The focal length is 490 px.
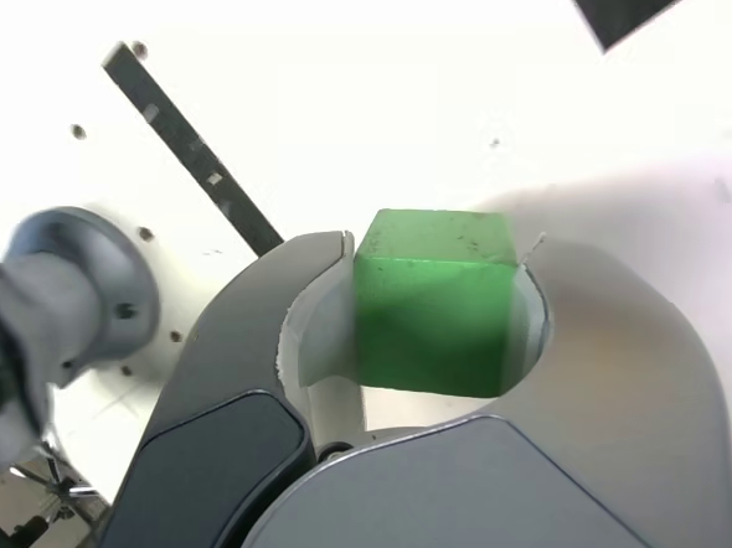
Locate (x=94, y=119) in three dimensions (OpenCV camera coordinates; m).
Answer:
(-0.150, -0.086, 0.264)

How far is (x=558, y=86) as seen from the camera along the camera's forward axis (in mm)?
205

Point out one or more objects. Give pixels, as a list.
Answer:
- green cube (434, 301)

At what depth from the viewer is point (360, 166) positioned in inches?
9.40

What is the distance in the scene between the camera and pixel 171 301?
0.300 meters

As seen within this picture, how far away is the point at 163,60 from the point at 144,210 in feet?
0.276

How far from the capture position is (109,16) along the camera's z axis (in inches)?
9.46

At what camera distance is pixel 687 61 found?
0.192 metres

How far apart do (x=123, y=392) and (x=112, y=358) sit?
0.153 feet

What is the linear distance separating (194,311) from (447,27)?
0.212 m

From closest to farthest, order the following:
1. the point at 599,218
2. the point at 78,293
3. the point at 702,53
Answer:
the point at 702,53 < the point at 599,218 < the point at 78,293

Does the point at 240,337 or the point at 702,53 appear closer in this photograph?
the point at 240,337

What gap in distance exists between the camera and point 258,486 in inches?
2.41

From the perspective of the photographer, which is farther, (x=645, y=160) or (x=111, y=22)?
(x=111, y=22)

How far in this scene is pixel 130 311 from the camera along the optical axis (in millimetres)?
291

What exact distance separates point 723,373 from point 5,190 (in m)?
0.418

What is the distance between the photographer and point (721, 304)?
22.3 cm

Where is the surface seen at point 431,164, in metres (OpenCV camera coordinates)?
(0.031, -0.052, 0.230)
